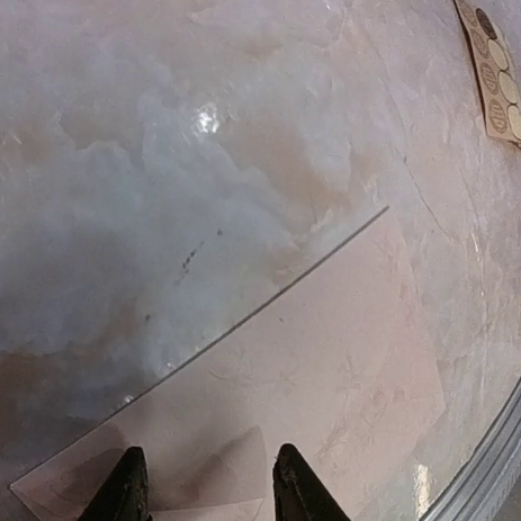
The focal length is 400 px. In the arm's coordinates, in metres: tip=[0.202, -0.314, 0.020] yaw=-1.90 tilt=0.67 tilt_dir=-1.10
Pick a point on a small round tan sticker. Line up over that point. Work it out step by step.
Small round tan sticker: at (499, 117)
Where the gripper would land: (186, 442)
Offset right in the image ≈ 0.230 m
Offset up in the image ≈ 0.145 m
Image right, in the arm's axes = (cos(yaw), sin(yaw)) = (cos(-1.90), sin(-1.90)) = (-0.323, -0.946)
Image up, in the arm's axes = (-sin(yaw), cos(yaw)) = (0.946, -0.323)
Move = offset right * image right + offset up * image up = 0.230 * (-0.323, -0.946) + 0.145 * (0.946, -0.323) = (0.063, -0.264) m
Goal = tip + move = (0.202, -0.314) + (0.063, -0.264) = (0.265, -0.578) m
Distance to move = sqrt(0.063^2 + (-0.264)^2) = 0.271 m
Already lined up (within 0.02 m)? 0.271 >= 0.02, so no
